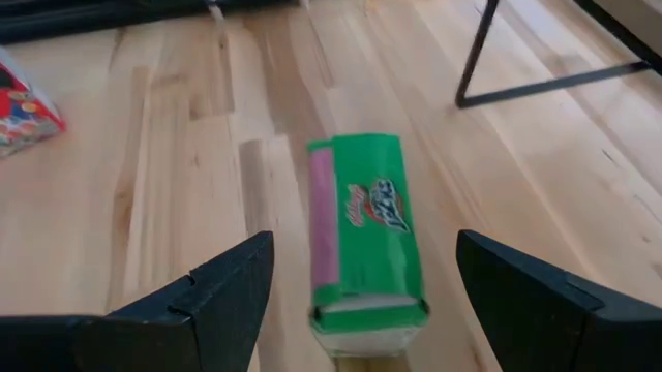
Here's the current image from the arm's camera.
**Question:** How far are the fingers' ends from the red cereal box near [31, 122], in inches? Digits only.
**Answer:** 13.5

